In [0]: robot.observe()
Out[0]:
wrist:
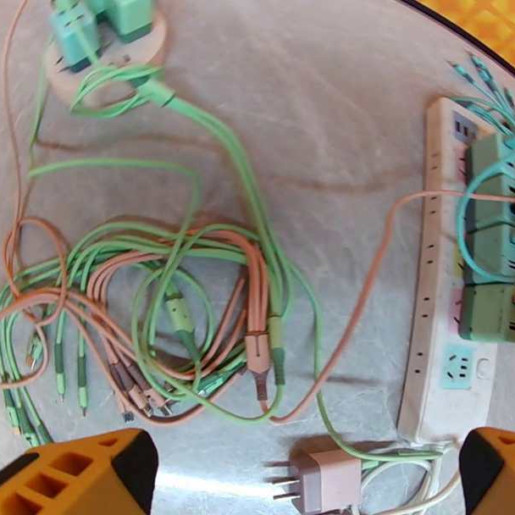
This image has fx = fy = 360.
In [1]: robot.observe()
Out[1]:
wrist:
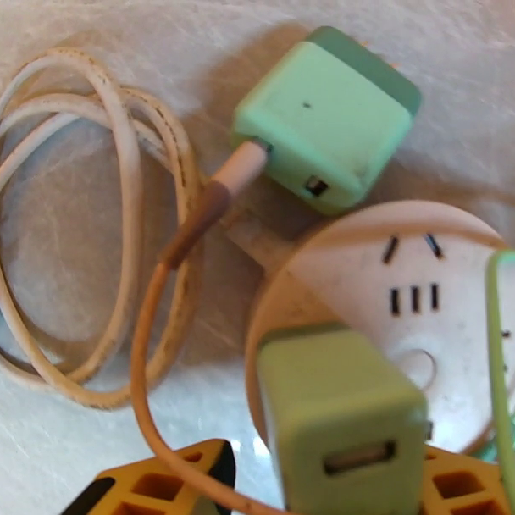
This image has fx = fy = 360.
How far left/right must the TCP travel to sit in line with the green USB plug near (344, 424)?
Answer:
0.004m to the right
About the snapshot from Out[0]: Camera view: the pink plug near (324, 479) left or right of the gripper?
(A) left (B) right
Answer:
(B) right
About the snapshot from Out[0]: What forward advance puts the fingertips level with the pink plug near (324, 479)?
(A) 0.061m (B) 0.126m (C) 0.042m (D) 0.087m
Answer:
(A) 0.061m
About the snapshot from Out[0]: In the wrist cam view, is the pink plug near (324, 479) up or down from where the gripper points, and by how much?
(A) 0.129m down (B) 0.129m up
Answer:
(A) 0.129m down
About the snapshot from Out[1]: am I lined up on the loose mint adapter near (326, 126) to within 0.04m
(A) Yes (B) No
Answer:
(B) No
